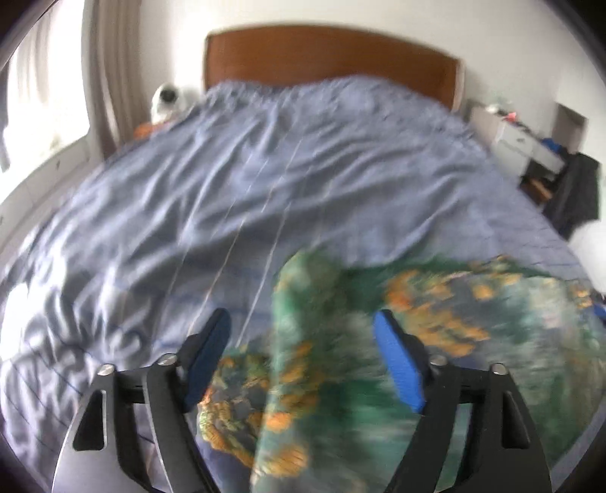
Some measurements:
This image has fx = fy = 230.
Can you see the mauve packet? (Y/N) N
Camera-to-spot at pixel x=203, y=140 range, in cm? approx. 60.4 cm
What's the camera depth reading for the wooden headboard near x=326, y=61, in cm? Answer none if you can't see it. approx. 110.9 cm
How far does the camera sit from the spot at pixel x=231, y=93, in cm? approx. 101.2 cm
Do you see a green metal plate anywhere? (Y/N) N
